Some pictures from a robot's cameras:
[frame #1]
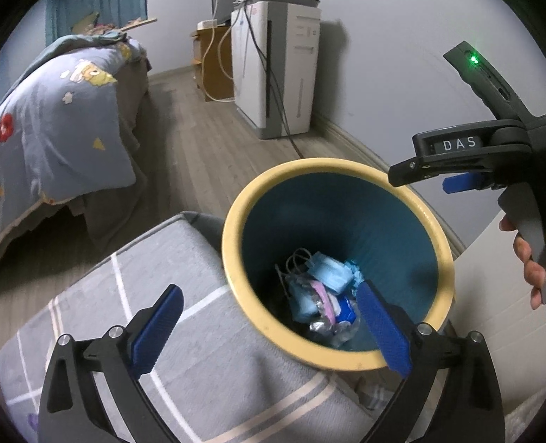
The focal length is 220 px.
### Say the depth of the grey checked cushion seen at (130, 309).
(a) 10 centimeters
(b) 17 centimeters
b

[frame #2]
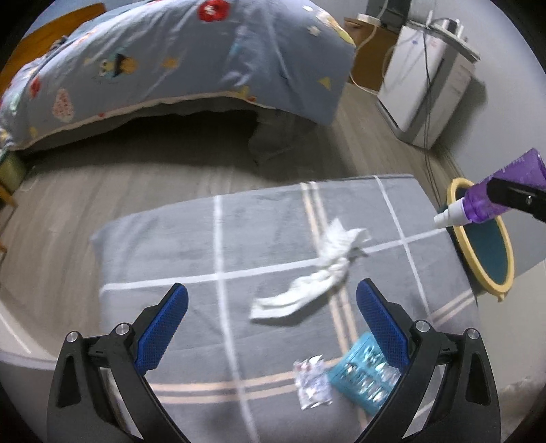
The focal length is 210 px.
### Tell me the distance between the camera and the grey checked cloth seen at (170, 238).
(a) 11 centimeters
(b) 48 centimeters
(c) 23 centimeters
c

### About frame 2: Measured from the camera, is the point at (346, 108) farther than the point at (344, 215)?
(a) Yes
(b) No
a

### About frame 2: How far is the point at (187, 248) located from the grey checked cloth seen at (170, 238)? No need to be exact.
3 centimeters

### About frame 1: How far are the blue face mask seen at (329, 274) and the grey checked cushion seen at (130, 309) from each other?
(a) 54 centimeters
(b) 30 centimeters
b

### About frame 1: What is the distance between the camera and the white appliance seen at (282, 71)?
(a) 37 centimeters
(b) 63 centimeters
b

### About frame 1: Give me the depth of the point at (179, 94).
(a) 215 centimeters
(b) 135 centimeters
b

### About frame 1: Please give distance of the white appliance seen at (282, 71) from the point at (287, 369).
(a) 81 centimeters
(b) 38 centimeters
a

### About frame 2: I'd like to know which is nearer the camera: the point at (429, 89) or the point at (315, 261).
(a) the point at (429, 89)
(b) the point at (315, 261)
b

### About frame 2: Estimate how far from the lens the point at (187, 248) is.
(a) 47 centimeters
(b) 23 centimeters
b

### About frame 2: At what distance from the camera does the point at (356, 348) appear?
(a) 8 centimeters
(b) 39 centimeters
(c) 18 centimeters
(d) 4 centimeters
c

